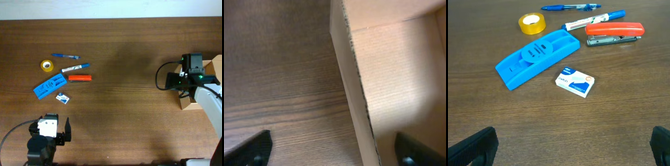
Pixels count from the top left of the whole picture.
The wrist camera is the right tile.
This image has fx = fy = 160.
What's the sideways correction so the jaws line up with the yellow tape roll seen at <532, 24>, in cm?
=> left by 9.0 centimetres
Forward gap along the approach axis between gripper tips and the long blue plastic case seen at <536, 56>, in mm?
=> 176 millimetres
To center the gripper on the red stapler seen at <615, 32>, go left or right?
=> right
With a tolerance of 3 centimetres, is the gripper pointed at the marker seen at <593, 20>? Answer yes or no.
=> no
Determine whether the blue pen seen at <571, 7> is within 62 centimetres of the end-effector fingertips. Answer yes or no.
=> yes
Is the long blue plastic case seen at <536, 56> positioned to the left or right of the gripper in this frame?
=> left
